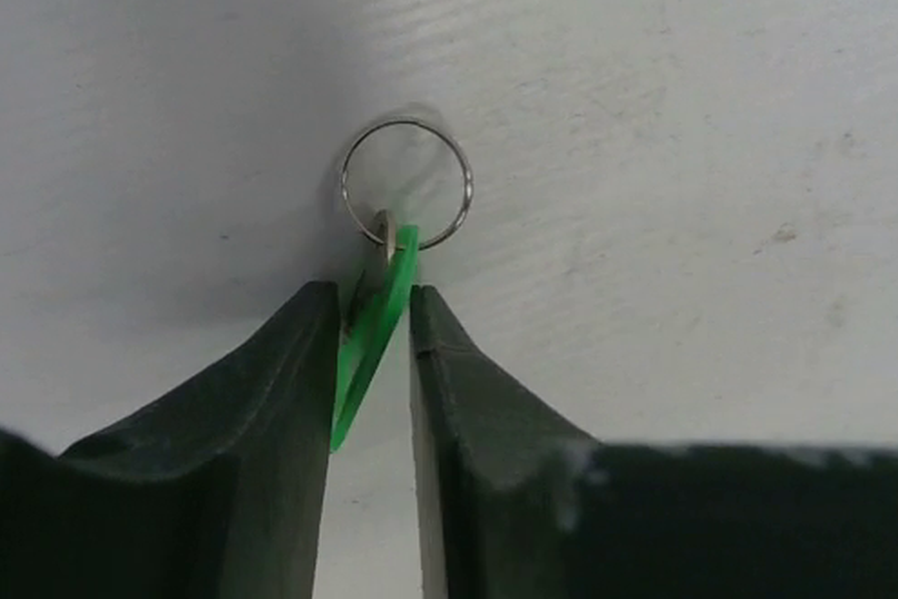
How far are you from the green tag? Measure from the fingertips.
0.3in.

